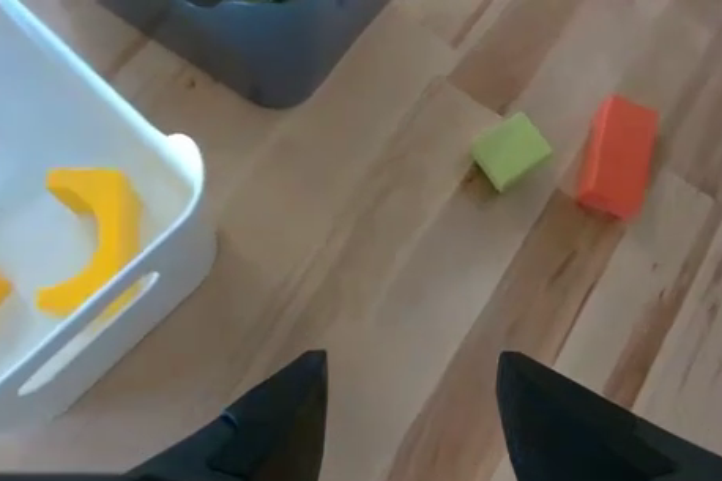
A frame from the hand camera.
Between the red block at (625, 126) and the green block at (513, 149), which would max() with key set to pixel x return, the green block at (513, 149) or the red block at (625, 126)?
the red block

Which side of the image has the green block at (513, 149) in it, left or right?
right

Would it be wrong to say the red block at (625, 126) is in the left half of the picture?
yes

